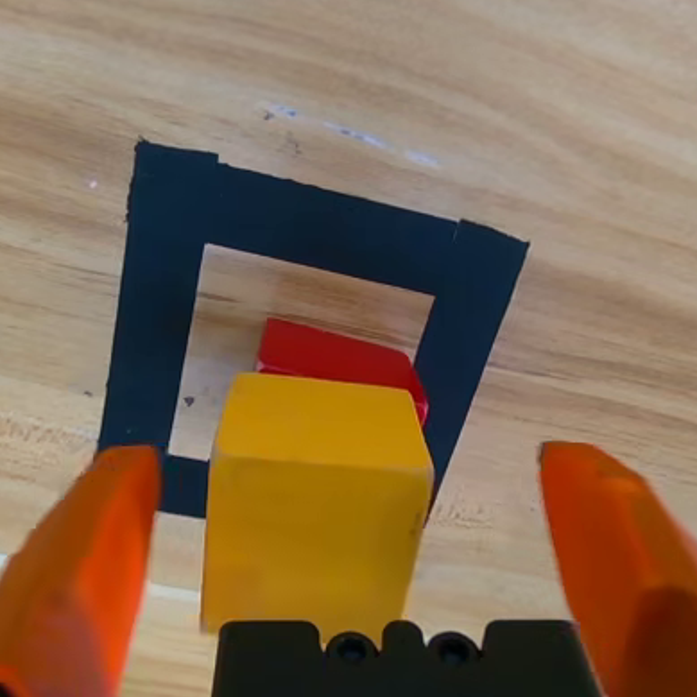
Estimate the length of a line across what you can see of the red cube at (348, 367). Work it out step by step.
Real span ≈ 4.3 cm
Edges: (262, 339), (423, 392)
Span in the image = √((423 − 262)² + (392 − 339)²) = 169 px
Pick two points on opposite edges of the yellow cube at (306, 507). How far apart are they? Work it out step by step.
Real span ≈ 3.7 cm
Edges: (209, 501), (423, 516)
Span in the image = √((423 − 209)² + (516 − 501)²) = 215 px
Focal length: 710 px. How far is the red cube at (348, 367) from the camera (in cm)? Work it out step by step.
Depth = focal length × real span ÷ span in the image = 710 × 4.3 ÷ 169 = 18.1 cm
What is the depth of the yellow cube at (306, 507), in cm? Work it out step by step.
Depth = focal length × real span ÷ span in the image = 710 × 3.7 ÷ 215 = 12.2 cm
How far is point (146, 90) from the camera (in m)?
0.166
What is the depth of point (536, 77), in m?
0.167
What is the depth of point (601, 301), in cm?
19.1
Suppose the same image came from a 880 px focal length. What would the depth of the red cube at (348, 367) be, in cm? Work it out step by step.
Depth = focal length × real span ÷ span in the image = 880 × 4.3 ÷ 169 = 22.4 cm
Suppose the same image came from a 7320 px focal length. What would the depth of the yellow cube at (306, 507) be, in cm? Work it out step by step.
Depth = focal length × real span ÷ span in the image = 7320 × 3.7 ÷ 215 = 126.0 cm
